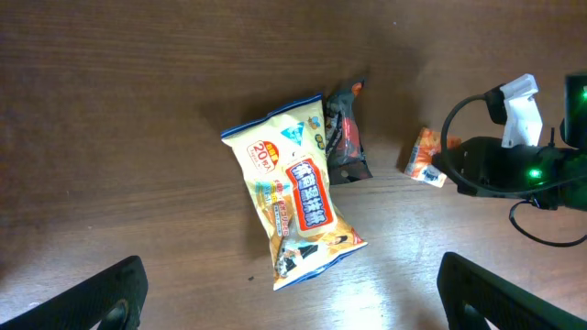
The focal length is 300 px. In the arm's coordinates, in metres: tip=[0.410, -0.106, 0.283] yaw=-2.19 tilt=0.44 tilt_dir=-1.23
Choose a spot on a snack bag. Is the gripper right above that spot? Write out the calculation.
Snack bag: pixel (278, 146)
Going straight down, the gripper lands at: (233, 168)
Gap right in the picture ≈ 0.052 m
Gap up in the picture ≈ 0.030 m
Picture right, in the arm's axes = (cos(yaw), sin(yaw)) = (cos(-2.19), sin(-2.19)) = (-0.580, -0.814)
Picture up, in the arm's axes = (-sin(yaw), cos(yaw)) = (0.814, -0.580)
Move = gap right × picture right + gap up × picture up = 0.052 × (-0.580, -0.814) + 0.030 × (0.814, -0.580) = (-0.006, -0.060) m
Target = tip + move = (0.410, -0.106) + (-0.006, -0.060) = (0.404, -0.166) m
Length of the move = √((-0.006)² + (-0.060)²) = 0.060 m
Lined up (within 0.02 m)? 0.060 ≥ 0.02, so no
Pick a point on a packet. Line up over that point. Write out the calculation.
Packet: pixel (345, 155)
Going straight down, the gripper lands at: (233, 168)
Gap right in the picture ≈ 0.141 m
Gap up in the picture ≈ 0.018 m
Picture right, in the arm's axes = (cos(yaw), sin(yaw)) = (cos(-2.19), sin(-2.19)) = (-0.580, -0.814)
Picture up, in the arm's axes = (-sin(yaw), cos(yaw)) = (0.814, -0.580)
Move = gap right × picture right + gap up × picture up = 0.141 × (-0.580, -0.814) + 0.018 × (0.814, -0.580) = (-0.067, -0.125) m
Target = tip + move = (0.410, -0.106) + (-0.067, -0.125) = (0.343, -0.231) m
Length of the move = √((-0.067)² + (-0.125)²) = 0.142 m
Lined up before the move (within 0.02 m)? 0.142 ≥ 0.02, so no
